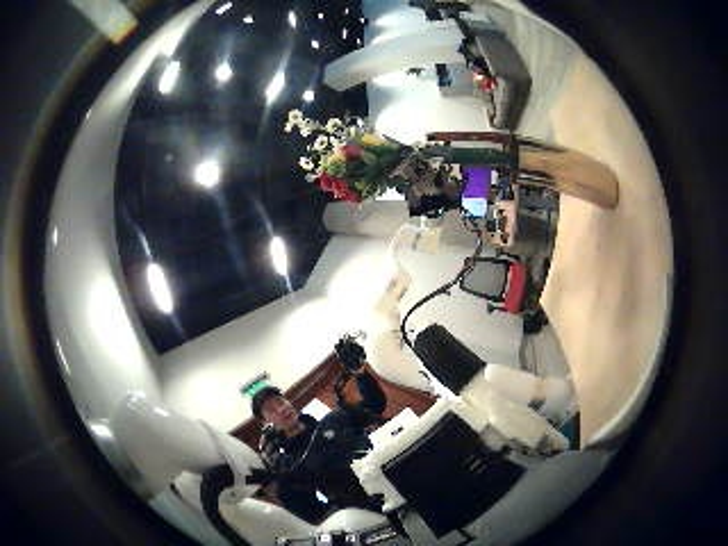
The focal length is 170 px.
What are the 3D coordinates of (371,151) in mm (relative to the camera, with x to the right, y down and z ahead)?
(32, -284, 365)

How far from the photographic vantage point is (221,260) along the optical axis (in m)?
2.014

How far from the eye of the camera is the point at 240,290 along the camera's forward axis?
90.52 inches

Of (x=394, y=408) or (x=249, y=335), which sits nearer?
(x=394, y=408)

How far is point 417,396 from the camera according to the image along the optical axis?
1.469 meters

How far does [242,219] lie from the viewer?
217.8cm

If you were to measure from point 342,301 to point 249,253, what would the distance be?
1.624 meters

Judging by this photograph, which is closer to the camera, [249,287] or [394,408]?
[394,408]

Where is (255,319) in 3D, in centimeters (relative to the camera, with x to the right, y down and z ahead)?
(-148.7, 73.4, 222.0)

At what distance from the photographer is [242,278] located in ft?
7.596

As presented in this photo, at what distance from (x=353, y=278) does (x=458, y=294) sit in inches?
62.05

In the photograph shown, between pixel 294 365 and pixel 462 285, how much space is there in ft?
6.867

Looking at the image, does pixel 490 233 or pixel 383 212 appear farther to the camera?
pixel 383 212

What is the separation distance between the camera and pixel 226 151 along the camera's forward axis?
1674 mm

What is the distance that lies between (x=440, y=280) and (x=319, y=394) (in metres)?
2.105

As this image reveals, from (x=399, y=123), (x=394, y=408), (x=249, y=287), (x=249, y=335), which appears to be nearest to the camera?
(x=394, y=408)

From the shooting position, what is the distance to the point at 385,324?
480mm

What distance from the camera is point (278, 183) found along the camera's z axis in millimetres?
2547

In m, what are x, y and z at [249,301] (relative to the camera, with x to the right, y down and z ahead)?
(-1.748, 0.518, 2.448)

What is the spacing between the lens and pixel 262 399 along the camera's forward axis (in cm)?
62.2

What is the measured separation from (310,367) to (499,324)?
89.64 inches

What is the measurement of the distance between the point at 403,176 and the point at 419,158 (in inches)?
3.07

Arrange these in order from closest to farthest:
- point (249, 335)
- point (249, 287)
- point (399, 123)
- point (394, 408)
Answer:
1. point (394, 408)
2. point (249, 335)
3. point (249, 287)
4. point (399, 123)
